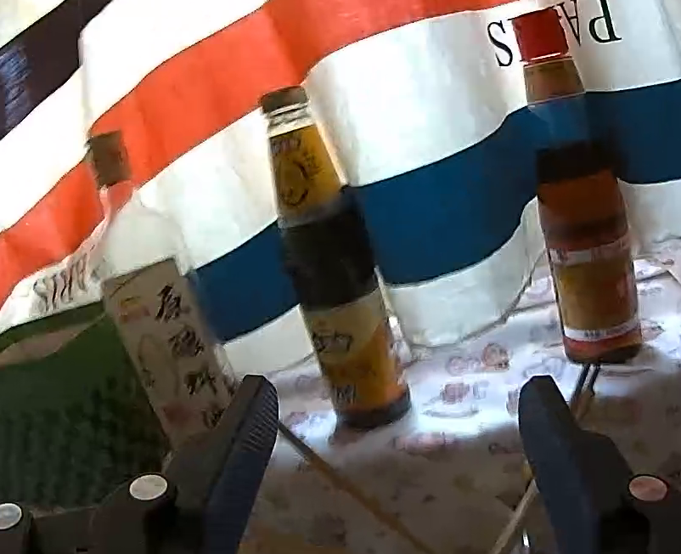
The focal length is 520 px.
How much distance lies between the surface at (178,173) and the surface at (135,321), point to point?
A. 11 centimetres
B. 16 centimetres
A
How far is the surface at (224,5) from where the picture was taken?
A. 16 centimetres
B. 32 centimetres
B
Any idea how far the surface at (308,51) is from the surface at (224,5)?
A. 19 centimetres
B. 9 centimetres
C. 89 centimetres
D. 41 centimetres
B
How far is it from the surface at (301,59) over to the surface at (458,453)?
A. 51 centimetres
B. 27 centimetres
B
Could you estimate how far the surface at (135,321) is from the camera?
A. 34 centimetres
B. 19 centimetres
A
